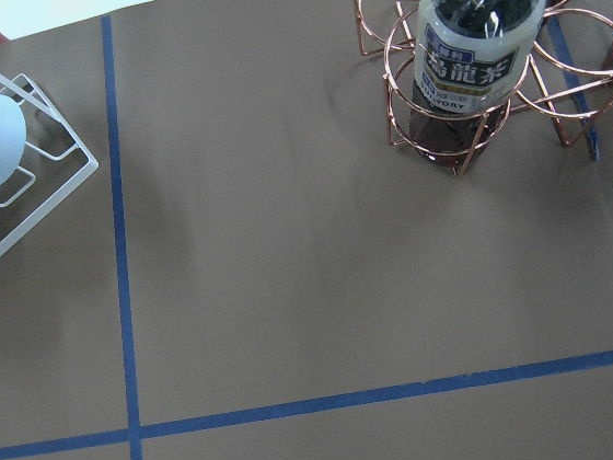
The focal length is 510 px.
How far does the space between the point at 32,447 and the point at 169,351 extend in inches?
5.63

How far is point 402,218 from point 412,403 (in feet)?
0.472

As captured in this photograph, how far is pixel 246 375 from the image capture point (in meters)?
0.409

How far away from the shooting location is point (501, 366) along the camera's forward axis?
1.225 feet

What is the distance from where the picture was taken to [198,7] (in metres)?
0.501

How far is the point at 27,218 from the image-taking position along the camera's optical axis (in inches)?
18.35

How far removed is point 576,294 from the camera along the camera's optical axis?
374 mm

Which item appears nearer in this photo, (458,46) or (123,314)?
(458,46)

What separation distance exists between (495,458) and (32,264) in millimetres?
424

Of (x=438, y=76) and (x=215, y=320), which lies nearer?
(x=438, y=76)

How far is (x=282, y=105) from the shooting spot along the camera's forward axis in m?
0.459

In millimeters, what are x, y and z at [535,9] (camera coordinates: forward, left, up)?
(240, -108, 104)

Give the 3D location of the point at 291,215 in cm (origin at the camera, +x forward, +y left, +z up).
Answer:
(43.3, 1.3, 1.3)

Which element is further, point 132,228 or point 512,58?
point 132,228

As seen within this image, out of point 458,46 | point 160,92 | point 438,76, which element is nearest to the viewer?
point 458,46

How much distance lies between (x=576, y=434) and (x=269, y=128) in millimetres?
340

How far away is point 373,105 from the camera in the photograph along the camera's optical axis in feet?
1.448

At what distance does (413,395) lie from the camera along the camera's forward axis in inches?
15.02

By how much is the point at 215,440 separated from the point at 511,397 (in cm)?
22.9

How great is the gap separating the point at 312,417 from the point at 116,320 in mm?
188

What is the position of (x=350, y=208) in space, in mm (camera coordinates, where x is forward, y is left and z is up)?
(424, -37, 18)

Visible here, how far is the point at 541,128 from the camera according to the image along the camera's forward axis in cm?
40.8

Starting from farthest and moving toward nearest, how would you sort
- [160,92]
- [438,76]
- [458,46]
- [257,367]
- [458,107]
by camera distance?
[160,92] > [257,367] > [458,107] > [438,76] > [458,46]
